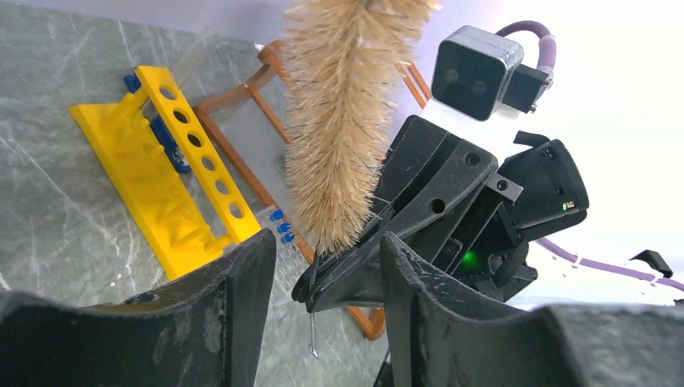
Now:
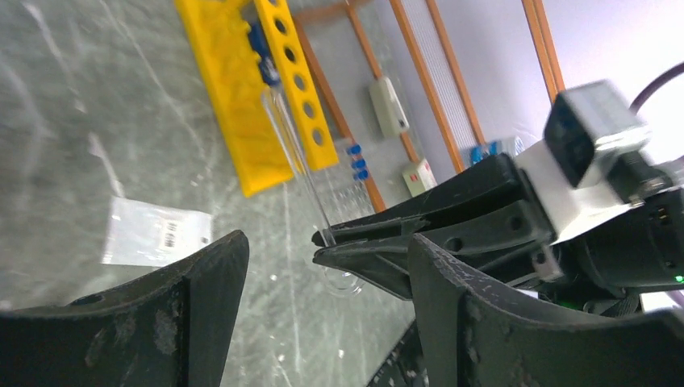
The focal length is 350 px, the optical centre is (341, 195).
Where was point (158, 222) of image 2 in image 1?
hidden
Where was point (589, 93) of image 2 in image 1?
moved
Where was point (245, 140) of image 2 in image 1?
[164, 229]
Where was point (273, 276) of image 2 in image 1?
hidden
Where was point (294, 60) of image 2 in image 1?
[200, 145]
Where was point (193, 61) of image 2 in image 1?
[98, 163]
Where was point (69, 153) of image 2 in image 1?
out of view
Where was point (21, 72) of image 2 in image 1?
out of view
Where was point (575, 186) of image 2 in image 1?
moved
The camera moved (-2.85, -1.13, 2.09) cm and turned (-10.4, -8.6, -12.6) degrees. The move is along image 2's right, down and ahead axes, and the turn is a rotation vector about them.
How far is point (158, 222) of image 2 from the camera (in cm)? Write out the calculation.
Match in image 1: hidden, so can't triangulate
Depth by eye ≈ 33.3 cm
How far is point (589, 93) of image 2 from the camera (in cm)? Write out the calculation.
Match in image 1: it moved, so can't triangulate
Depth by eye ≈ 17.1 cm
